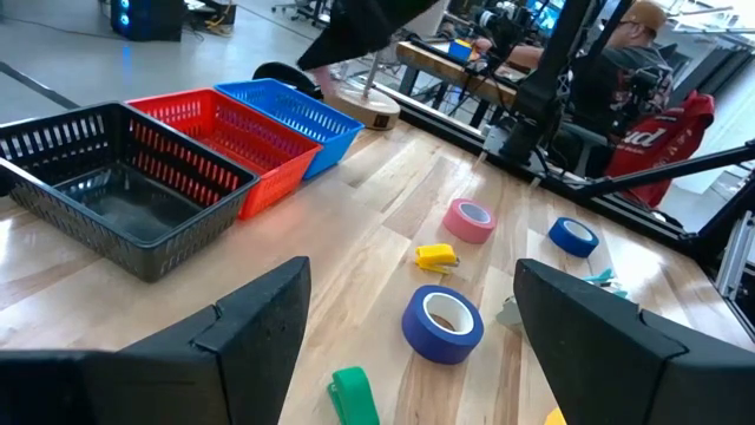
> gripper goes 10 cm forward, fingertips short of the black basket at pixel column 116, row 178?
Yes.
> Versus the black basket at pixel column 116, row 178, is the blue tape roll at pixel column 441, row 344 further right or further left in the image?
Right.
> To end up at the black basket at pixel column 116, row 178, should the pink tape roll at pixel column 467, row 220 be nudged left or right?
Left.
